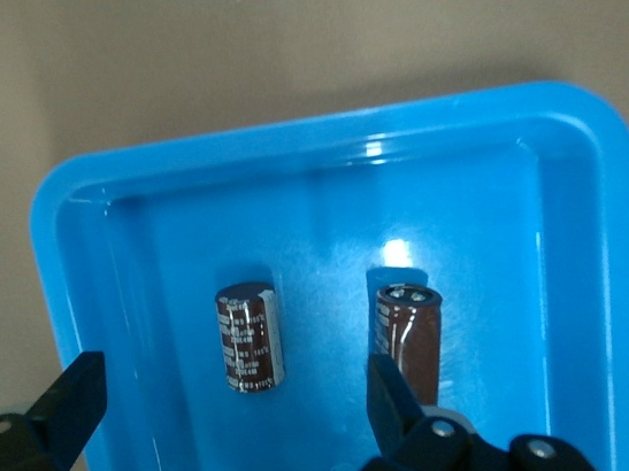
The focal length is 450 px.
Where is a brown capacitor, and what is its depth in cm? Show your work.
Pixel: (407, 308)
Edge pixels: (376, 343), (439, 345)
Size in pixels = √((439 - 376)² + (345 - 343)²) = 63 px
Real size ≈ 2.8 cm
Depth = focal length × real size / size in pixels = 450 × 2.8 / 63 = 20.0 cm
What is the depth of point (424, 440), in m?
0.10
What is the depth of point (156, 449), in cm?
25.5
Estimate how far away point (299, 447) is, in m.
0.25
